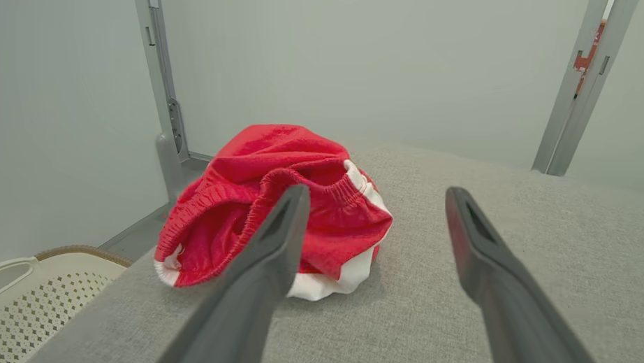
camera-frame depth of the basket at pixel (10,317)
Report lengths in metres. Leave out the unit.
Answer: 0.590
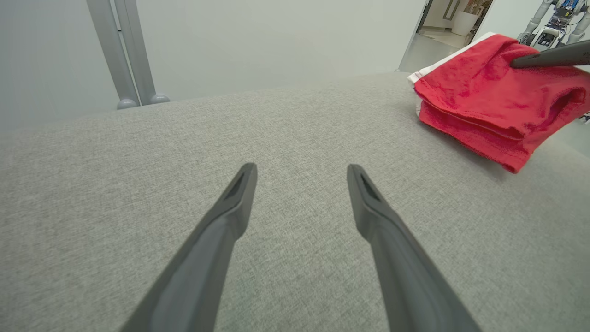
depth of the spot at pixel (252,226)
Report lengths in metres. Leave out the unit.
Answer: 0.146
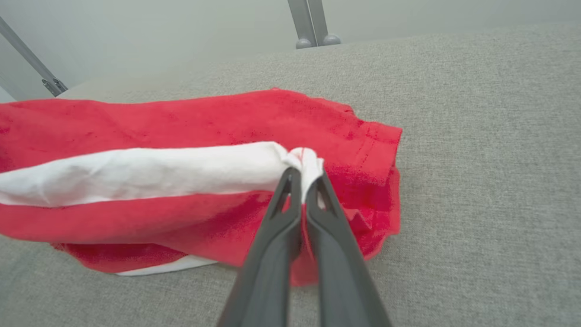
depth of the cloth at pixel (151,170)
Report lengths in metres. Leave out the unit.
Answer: 0.131
